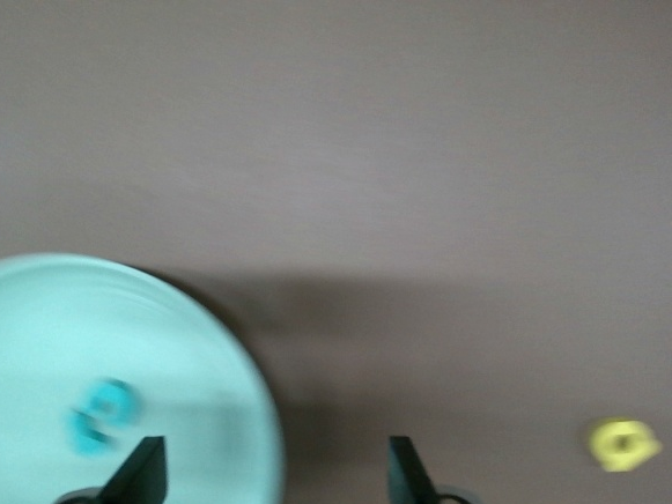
Question: Which border of the image, right or left, is farther from the yellow letter located at [624, 443]?
Answer: left

Question: Listing the yellow letter located at [624, 443] and the teal letter located at [102, 414] by position from left to right, someone accidentally reversed the order. Which ended up last, the teal letter located at [102, 414] or the yellow letter located at [624, 443]?
Answer: the teal letter

Question: Tapping the teal letter located at [102, 414] on its right edge sends it which way, toward the centre or away from the centre of the image?
Answer: away from the centre

